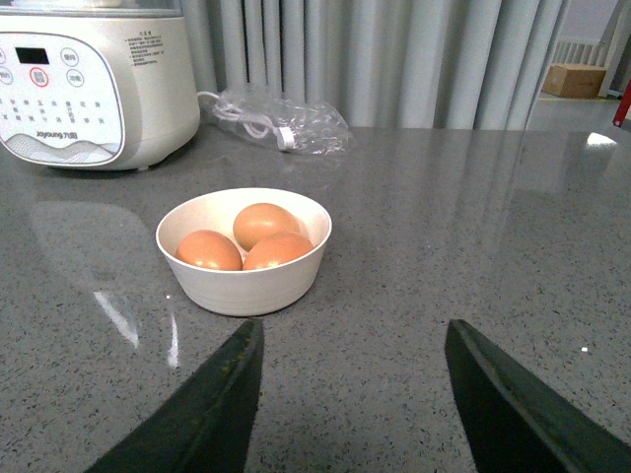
Approach-axis distance from fingertips to the smooth egg at (204, 248), please.
[1] 309 millimetres
[2] 142 millimetres
[3] 672 millimetres
[4] 65 millimetres
[2]
How far is the bowl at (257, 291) laterally from where the fingertips are?
[1] left by 43 millimetres
[2] right by 43 millimetres
[1]
hmm, the smooth egg at (204, 248)... left of my hand or right?
[1] right
[2] left
[2]
Work out how far the bowl is from the camera's viewpoint.
[1] 235 millimetres
[2] 440 millimetres
[1]
